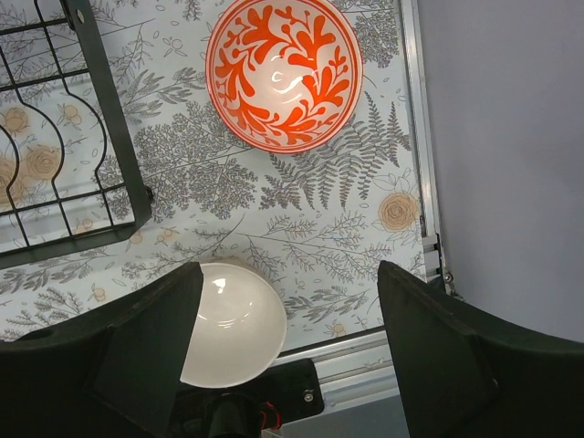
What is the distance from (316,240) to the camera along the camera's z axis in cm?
35.7

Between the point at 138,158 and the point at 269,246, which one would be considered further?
the point at 269,246

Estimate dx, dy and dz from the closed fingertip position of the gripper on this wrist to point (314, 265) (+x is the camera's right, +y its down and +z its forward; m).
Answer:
(0.024, 0.023, 0.214)

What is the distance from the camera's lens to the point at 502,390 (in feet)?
0.20

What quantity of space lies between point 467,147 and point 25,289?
43.4 centimetres

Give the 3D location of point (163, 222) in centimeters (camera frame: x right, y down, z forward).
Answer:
(-12.0, -0.1, 33.3)

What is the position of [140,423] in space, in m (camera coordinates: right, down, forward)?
(-0.039, 0.051, 0.090)

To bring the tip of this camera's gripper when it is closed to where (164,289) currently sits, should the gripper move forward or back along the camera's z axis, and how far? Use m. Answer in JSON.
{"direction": "back", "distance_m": 0.041}

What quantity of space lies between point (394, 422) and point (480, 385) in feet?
1.40

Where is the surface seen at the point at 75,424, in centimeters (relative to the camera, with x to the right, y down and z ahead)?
(-4.1, 3.8, 6.7)

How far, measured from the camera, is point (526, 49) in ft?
0.77

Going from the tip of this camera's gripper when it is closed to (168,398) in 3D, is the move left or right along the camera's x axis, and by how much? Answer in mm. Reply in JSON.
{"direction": "left", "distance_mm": 37}

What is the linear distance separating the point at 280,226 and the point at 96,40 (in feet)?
0.69

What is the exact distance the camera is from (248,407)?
364mm

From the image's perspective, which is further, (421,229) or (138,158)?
(421,229)

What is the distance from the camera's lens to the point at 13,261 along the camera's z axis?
0.27 metres

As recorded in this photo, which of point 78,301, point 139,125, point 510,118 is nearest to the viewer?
point 510,118

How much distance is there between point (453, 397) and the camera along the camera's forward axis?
7.9 cm

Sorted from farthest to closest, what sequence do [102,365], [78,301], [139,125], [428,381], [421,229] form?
[421,229] → [78,301] → [139,125] → [428,381] → [102,365]

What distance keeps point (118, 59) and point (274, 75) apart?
130 millimetres

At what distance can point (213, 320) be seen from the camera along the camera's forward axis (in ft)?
1.16

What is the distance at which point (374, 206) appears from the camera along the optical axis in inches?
14.01

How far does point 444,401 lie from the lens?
8.4cm

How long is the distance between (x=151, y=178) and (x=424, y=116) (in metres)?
0.28

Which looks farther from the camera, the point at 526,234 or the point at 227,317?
the point at 227,317

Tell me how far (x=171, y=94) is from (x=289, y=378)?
30.9 cm

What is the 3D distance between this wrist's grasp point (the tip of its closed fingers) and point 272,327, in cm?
19.1
